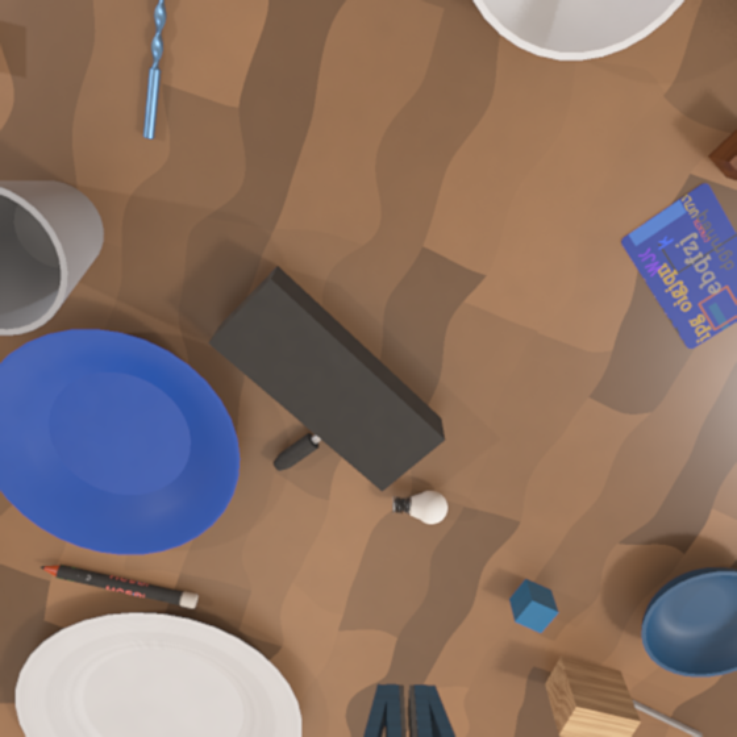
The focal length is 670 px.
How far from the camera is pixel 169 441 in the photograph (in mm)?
437

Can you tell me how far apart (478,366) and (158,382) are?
199 millimetres

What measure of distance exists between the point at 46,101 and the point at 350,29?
16.6 cm

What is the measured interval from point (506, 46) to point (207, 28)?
0.153m

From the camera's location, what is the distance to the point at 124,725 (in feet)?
1.796

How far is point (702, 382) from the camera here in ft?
1.371

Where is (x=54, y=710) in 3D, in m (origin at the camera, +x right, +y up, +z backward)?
(-0.249, -0.271, -0.531)

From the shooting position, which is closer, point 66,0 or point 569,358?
point 66,0

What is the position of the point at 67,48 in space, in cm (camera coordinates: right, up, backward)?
(-15.5, 16.6, -34.6)

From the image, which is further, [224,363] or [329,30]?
[224,363]

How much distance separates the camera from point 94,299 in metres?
0.402

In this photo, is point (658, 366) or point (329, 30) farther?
point (658, 366)

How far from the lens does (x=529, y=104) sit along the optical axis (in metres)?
0.354

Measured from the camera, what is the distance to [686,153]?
362mm

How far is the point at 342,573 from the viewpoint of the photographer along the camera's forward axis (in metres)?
0.484

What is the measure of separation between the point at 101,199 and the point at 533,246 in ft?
0.809

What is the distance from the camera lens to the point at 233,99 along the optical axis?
355mm
